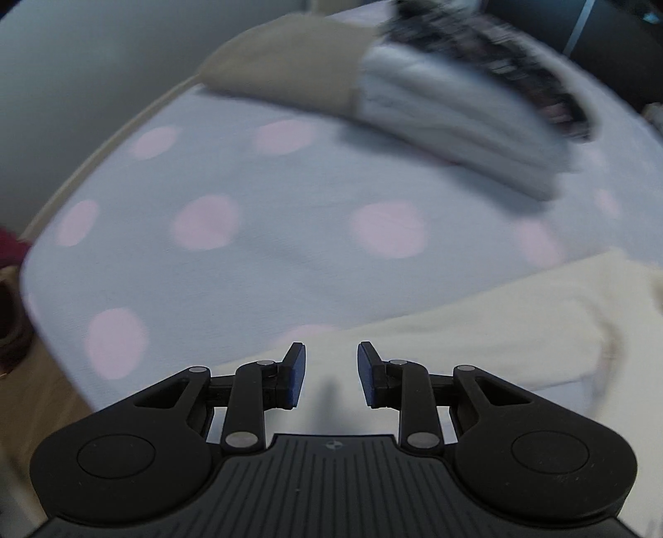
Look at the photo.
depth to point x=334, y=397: 0.229m
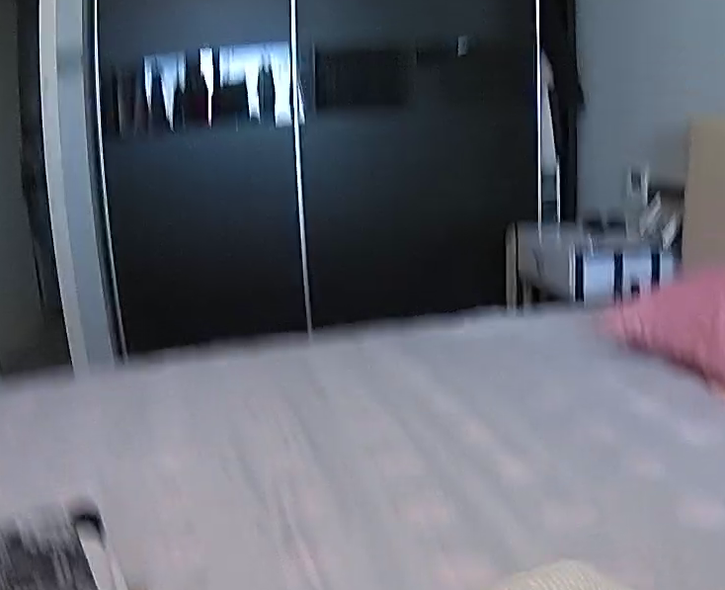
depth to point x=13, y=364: 3.616m
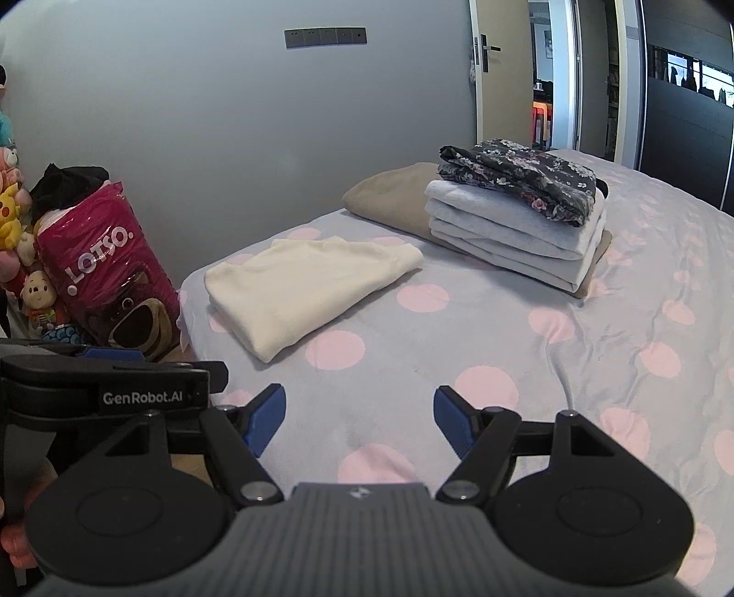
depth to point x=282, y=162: 1.411m
